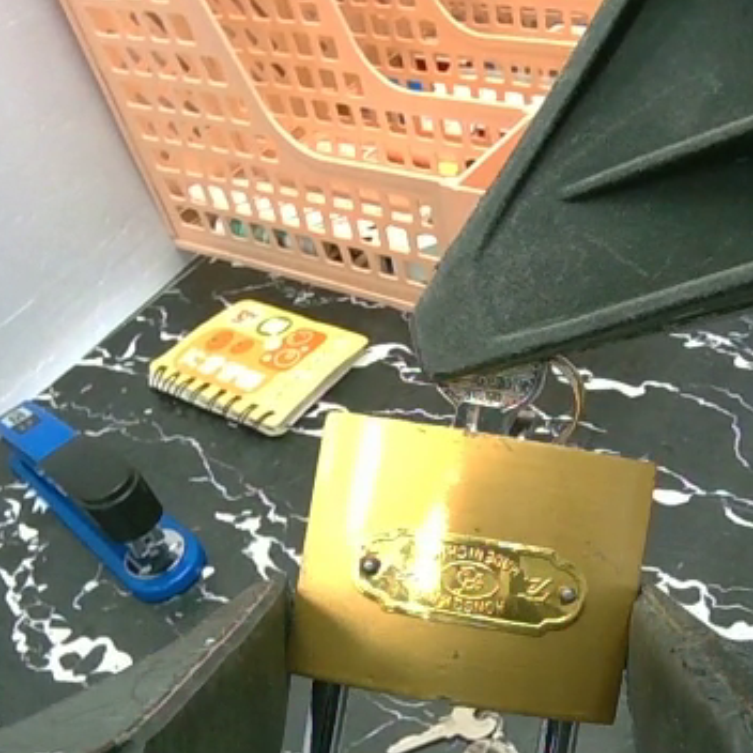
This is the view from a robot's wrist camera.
To keep the brass padlock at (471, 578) from colliding with the yellow notepad, which sideways direction in the image should it not be moved, left or right?
A: left B: right
Answer:
A
Does dragging the blue stapler rightward take it away from the middle of the image?
A: yes B: no
Answer:
B
Suppose the yellow notepad gets bumped rightward in the photo. Does that move it toward the centre?
A: yes B: no
Answer:
A
If a robot mixed up left and right and fetched what it thought was the right one of the brass padlock and the blue stapler in this image, which would it bring, the blue stapler or the brass padlock?
A: the brass padlock B: the blue stapler
Answer:
B
If both were identical tools, which would look larger to this wrist camera, the brass padlock or the blue stapler?
A: the brass padlock B: the blue stapler
Answer:
A
